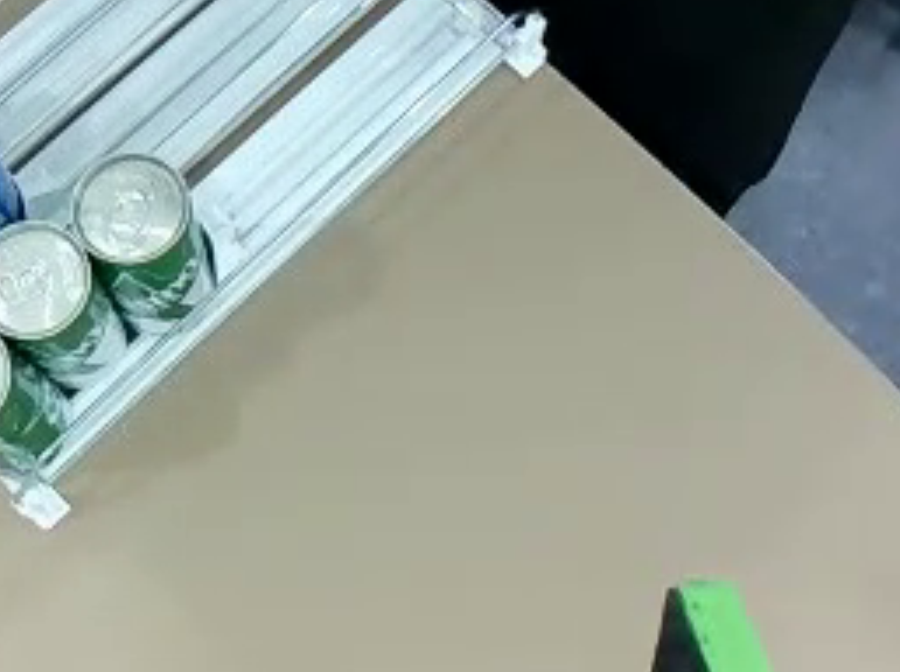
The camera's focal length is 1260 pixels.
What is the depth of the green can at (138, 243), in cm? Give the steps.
Physical size ≈ 4.6 cm
Opposite edges: (96, 264), (194, 216)
Size in pixels = √((194 − 96)² + (264 − 216)²) = 109 px
Depth = focal length × physical size / size in pixels = 1260 × 4.6 / 109 = 53.2 cm
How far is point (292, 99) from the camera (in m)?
0.693
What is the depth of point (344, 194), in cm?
67.6
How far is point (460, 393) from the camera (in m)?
0.651
